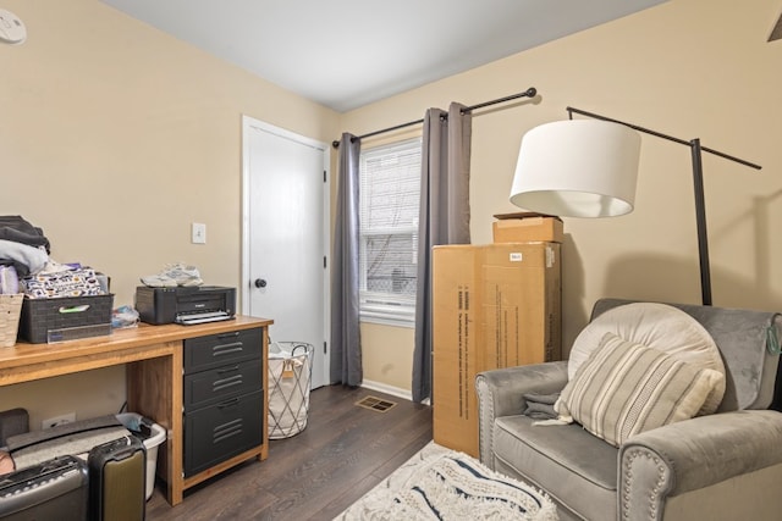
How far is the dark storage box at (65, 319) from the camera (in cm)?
147.6
